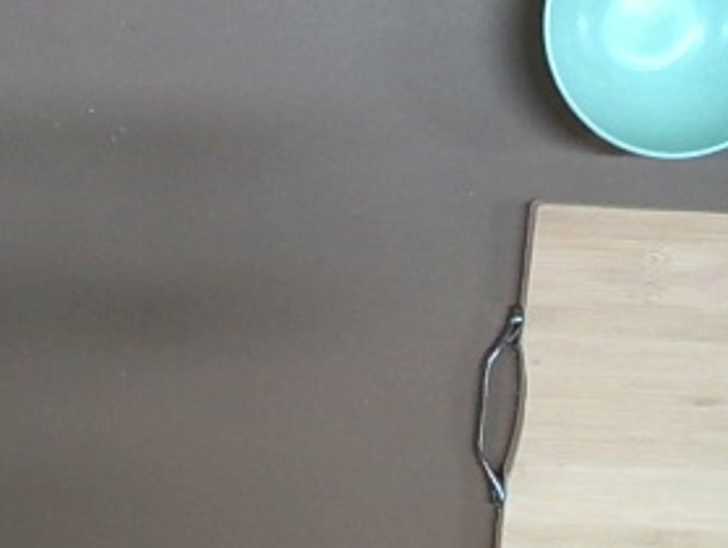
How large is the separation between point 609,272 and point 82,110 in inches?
11.67

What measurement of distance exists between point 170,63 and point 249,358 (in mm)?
168

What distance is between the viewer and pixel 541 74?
537mm

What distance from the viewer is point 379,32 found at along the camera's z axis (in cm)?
52.7

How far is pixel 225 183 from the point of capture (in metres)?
0.543

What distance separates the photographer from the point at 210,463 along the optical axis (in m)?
0.581

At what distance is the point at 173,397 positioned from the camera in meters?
0.570

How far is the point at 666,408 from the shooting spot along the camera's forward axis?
573mm

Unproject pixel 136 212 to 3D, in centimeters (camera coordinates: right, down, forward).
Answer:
(-12.3, -3.4, 54.4)

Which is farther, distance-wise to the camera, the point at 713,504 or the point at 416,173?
the point at 713,504

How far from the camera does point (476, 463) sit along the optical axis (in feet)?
1.927

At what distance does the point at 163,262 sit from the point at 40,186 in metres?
0.077

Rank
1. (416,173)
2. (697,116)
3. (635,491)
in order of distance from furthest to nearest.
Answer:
(635,491) → (416,173) → (697,116)

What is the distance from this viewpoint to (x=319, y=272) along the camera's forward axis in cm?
55.7

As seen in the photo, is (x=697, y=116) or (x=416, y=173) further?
(x=416, y=173)

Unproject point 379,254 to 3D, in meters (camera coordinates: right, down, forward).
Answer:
(0.008, -0.011, 0.556)

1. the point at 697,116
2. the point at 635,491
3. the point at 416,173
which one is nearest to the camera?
the point at 697,116

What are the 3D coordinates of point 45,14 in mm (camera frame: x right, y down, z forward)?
(-167, -136, 516)

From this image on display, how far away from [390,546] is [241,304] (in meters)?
0.168

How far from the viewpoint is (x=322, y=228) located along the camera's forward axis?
1.807 ft

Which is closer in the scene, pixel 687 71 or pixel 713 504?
pixel 687 71

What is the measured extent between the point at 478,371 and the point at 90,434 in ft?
0.728

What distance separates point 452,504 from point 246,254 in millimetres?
188
